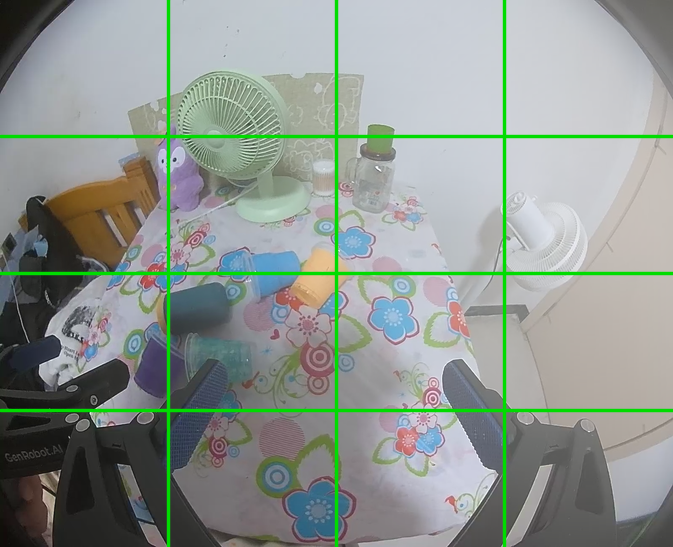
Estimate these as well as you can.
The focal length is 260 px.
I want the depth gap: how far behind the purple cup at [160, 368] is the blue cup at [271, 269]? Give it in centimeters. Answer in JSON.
{"estimate_cm": 10.0}

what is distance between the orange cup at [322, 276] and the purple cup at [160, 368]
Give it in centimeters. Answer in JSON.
{"estimate_cm": 26.1}

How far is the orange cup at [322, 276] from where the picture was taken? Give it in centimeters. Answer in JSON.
{"estimate_cm": 36.6}

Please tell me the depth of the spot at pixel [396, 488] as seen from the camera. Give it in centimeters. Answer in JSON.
{"estimate_cm": 24.1}

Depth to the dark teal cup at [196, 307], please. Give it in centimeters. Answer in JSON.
{"estimate_cm": 33.8}

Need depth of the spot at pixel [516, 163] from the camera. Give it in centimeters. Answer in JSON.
{"estimate_cm": 55.1}

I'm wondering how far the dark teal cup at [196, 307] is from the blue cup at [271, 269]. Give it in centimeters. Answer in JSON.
{"estimate_cm": 12.7}

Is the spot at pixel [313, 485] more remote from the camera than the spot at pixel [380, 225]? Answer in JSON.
{"estimate": false}

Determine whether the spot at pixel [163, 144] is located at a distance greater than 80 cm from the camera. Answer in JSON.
{"estimate": false}

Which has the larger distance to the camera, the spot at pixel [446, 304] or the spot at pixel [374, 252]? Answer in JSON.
{"estimate": "spot at pixel [374, 252]"}

